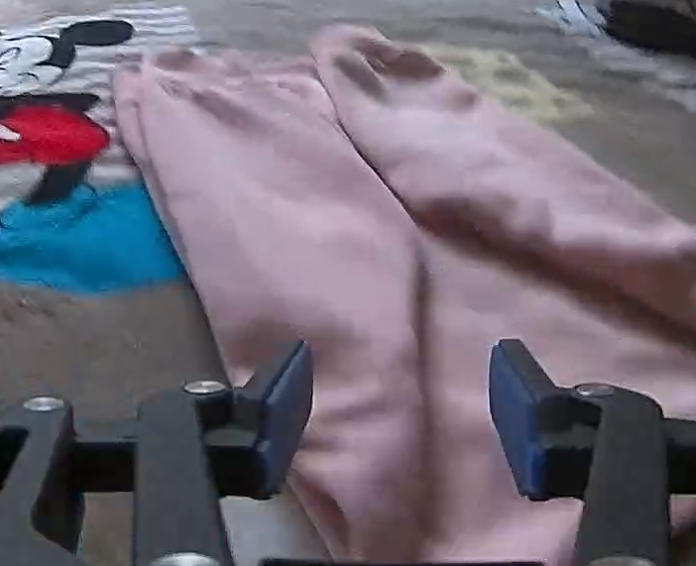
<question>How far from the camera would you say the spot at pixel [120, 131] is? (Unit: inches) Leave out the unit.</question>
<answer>13.9</answer>
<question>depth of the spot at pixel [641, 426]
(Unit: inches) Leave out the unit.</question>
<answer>3.6</answer>
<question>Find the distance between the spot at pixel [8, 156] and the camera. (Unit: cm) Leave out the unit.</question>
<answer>32.3</answer>
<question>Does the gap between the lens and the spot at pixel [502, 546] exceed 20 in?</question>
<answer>No.</answer>
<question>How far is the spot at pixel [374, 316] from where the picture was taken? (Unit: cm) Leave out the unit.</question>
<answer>22.9</answer>
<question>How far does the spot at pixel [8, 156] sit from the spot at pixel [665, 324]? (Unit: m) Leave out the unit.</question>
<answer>0.297</answer>
